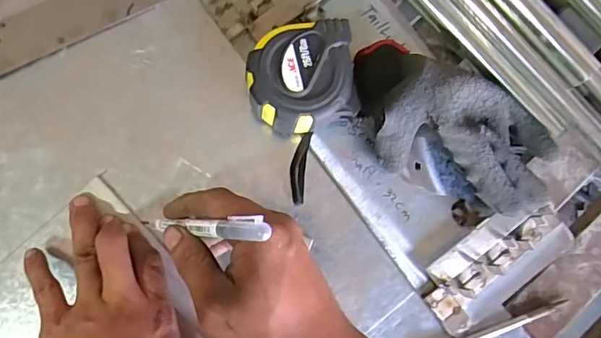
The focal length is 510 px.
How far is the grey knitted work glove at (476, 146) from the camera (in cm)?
41.3
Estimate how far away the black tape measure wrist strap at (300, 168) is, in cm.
42.4
